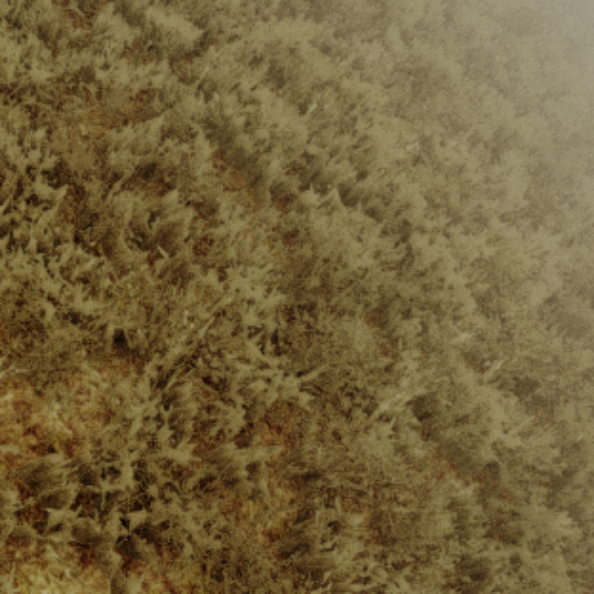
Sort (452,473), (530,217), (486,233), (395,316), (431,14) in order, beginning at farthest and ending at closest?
1. (431,14)
2. (530,217)
3. (486,233)
4. (395,316)
5. (452,473)

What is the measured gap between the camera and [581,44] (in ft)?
44.7

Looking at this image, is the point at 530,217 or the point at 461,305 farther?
the point at 530,217

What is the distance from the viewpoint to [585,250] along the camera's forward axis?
788 cm

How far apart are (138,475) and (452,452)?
8.23 ft

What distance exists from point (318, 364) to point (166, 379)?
3.45ft

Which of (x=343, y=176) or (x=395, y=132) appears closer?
(x=343, y=176)

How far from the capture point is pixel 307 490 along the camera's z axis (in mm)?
3797

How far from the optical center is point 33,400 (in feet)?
9.95

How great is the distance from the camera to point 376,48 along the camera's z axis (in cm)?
689

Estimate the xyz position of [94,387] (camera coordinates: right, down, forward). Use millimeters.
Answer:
(-1105, 476, 3270)

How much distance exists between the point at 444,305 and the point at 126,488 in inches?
129

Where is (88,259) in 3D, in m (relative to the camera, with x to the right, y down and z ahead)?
(-1.20, -0.22, 3.39)

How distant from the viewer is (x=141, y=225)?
3708 millimetres

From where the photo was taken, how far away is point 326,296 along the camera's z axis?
4.24m

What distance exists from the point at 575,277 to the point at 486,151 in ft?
5.93

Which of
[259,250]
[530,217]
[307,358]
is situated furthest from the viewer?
[530,217]

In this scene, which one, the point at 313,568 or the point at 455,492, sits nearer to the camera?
the point at 313,568

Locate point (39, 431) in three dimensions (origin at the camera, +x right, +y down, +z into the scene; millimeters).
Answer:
(-1281, 651, 2984)

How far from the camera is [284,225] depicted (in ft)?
15.3

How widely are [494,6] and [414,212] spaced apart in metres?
8.65

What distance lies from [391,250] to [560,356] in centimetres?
202

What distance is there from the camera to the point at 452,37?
28.1 ft
